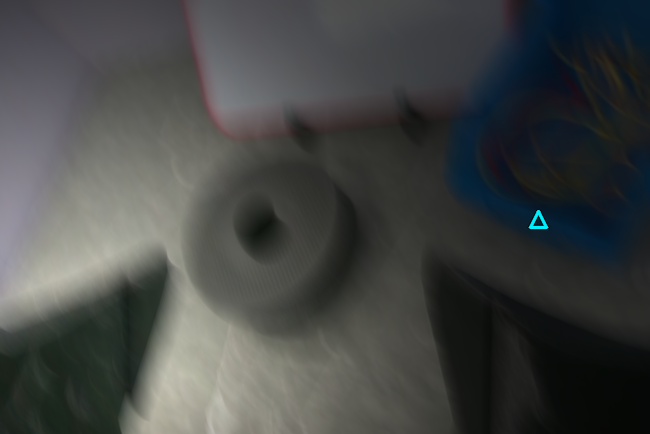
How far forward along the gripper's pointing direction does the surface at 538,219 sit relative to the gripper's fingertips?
159 mm
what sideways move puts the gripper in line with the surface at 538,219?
right by 198 mm
